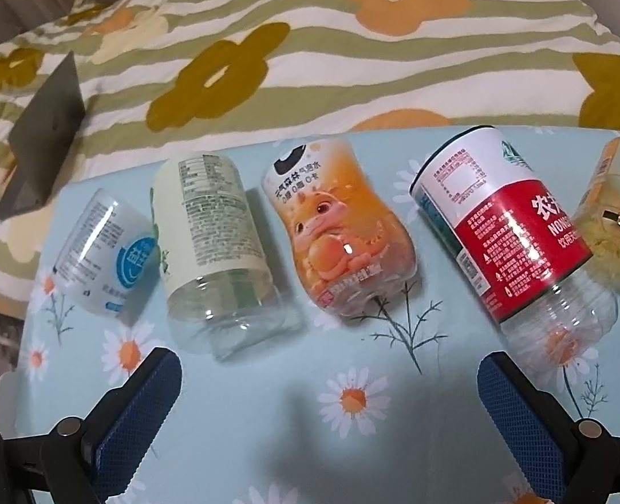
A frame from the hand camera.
* **depth excess of the flowered quilt at (305, 44) over the orange cup at (340, 239):** 358 mm.
* **the red-labelled cup at (512, 239) distance from viewpoint:** 142 mm.
* **estimated 3D distance, the spot at (374, 117) to the pale green cup at (214, 251):** 317 mm.
* **the pale green cup at (214, 251) camera range:** 171 mm.
